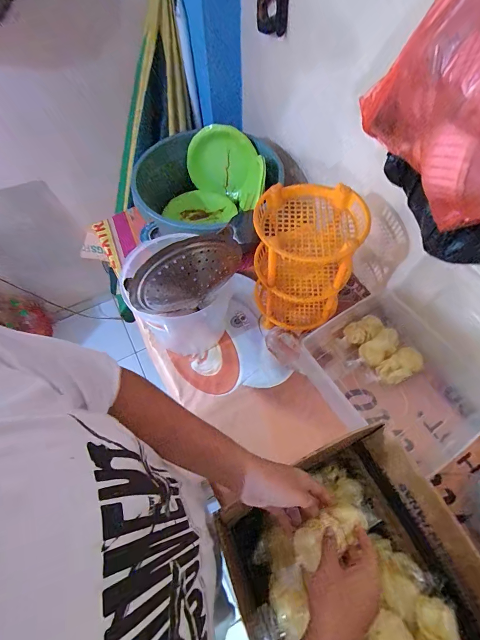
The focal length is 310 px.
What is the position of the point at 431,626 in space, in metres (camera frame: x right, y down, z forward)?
(0.282, 0.452, 0.460)

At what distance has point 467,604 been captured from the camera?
476 millimetres

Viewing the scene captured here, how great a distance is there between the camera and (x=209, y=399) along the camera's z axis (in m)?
0.775

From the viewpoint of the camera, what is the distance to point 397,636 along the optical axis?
450 millimetres

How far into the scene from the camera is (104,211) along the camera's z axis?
151.0cm

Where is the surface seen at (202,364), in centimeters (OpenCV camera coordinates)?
(-9.8, 11.7, 82.9)

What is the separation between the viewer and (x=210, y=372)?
820 mm

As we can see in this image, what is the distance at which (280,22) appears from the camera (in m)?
0.804

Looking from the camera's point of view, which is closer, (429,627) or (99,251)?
(429,627)

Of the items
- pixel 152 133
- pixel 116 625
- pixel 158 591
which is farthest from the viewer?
pixel 152 133

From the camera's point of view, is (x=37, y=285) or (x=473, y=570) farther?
(x=37, y=285)

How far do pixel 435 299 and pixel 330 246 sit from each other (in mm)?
294

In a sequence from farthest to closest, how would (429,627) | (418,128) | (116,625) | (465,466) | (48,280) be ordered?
1. (48,280)
2. (465,466)
3. (429,627)
4. (418,128)
5. (116,625)

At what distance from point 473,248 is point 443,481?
1.670ft

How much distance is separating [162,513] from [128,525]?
3.26 inches

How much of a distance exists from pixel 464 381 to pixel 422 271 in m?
0.281

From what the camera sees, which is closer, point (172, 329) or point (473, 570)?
point (473, 570)

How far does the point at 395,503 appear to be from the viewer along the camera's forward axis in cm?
57.6

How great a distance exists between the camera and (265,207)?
2.176 ft

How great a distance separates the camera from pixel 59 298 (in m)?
1.636

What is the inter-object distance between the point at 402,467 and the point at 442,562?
0.142 metres

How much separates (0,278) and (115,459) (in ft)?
4.935

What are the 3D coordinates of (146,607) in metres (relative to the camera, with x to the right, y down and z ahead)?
(-0.069, 0.212, 0.231)
